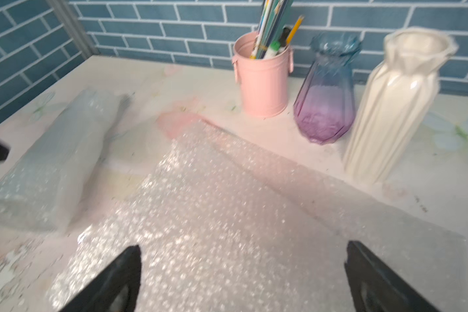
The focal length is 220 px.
How far must the fingertips go to be at the flat bubble wrap sheet at (226, 211)? Answer in a sentence.
=> Distance is 8.8 in.
